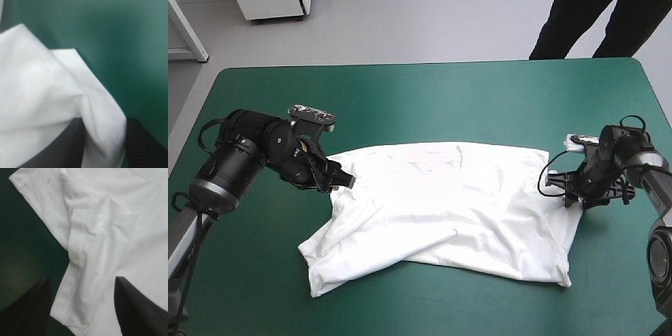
Fingertips to the T-shirt at <28, 95>, what's the distance in centimetres?
around 5.3cm
